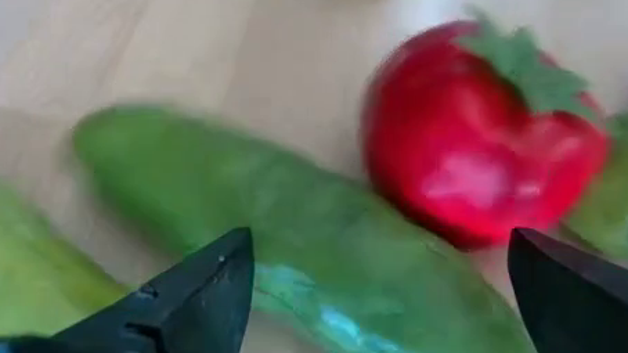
In gripper-forward terms, how far away is the red tomato at (483, 166) from the tips (inches)? Digits only.
0.6
how far do my fingers have to go to hit the cucumber at (372, 288), each way
Answer in inches. Digits only. Count left and down and forward as positive.
0.1, 0.4, 0.0
Do I correct left or right to get aligned with the red tomato at (483, 166)?
right
